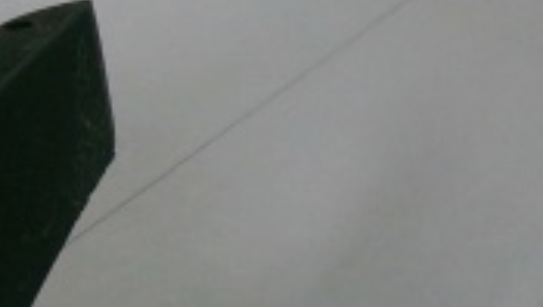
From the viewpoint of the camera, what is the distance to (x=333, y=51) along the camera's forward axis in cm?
20.6

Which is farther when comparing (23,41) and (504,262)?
(504,262)

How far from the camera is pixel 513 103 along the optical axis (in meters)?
0.20

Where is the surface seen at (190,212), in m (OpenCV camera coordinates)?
(-0.020, 0.014, 0.175)

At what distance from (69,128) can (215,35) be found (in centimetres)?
12.3

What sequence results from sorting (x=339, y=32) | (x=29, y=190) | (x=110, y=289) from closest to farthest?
(x=29, y=190), (x=110, y=289), (x=339, y=32)

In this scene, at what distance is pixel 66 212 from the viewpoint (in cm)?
9.0

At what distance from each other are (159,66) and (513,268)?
114mm

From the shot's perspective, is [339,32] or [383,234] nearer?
[383,234]

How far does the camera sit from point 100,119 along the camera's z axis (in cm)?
9.8

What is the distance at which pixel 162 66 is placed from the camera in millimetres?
201

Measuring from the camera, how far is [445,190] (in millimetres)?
179

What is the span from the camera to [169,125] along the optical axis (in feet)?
0.62

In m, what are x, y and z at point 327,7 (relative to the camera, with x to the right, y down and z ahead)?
(0.019, -0.048, 0.216)

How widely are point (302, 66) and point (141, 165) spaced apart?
2.19 inches

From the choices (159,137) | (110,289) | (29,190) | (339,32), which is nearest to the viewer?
(29,190)

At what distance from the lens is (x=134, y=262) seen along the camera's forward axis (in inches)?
6.62

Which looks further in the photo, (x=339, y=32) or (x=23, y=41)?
(x=339, y=32)

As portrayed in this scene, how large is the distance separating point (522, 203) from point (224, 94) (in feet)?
0.29

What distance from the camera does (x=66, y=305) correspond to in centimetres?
16.2

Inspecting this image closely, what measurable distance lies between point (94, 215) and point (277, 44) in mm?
74

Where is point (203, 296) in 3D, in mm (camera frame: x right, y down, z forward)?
(-15, 33, 163)

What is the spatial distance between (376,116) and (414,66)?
23 mm
